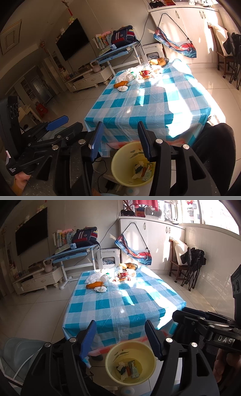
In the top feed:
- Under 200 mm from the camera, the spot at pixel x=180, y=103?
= No
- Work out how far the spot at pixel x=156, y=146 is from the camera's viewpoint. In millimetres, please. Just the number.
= 71
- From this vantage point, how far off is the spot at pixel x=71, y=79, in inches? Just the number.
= 87.1
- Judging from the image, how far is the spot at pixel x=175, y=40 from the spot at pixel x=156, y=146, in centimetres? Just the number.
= 138.8
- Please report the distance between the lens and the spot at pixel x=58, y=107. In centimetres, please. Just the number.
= 234.1
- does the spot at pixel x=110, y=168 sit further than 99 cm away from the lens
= No
